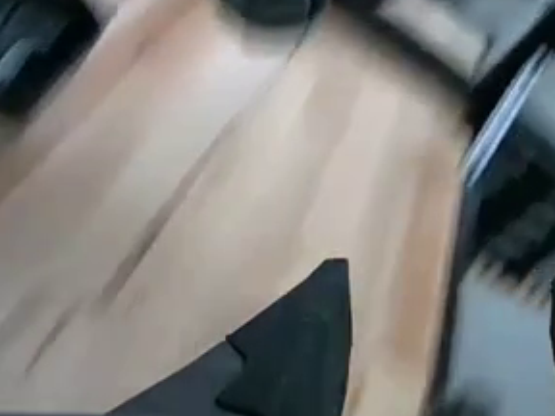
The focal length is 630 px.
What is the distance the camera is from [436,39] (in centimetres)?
75.4

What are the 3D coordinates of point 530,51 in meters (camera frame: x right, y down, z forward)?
(0.279, -0.175, 0.649)

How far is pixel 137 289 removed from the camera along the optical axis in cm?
41.6

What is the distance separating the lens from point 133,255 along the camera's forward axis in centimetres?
42.9

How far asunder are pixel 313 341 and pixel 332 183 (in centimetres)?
48.1

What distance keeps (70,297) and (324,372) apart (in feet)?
1.110

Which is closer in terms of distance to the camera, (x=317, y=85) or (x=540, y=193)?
(x=317, y=85)

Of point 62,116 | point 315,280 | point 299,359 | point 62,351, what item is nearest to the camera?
point 299,359

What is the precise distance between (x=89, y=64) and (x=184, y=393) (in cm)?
47.4

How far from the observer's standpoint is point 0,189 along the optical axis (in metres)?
0.414

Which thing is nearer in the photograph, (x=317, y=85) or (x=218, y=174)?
(x=218, y=174)

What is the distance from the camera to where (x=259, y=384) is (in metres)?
0.066

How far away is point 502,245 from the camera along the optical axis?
84.4 centimetres

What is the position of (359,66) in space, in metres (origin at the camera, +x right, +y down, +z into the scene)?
(0.090, -0.156, 0.678)

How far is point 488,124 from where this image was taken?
67.1 cm

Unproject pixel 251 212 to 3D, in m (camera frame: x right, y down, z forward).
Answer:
(-0.018, 0.003, 0.494)

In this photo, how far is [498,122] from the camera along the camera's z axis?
0.664 m

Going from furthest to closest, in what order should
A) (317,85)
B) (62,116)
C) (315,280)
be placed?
(317,85)
(62,116)
(315,280)

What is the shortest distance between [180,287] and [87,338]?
66 millimetres

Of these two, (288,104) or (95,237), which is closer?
(95,237)

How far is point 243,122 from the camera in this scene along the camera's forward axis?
54.4 cm

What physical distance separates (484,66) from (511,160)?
12.7 cm

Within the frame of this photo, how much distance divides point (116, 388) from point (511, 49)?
530 mm
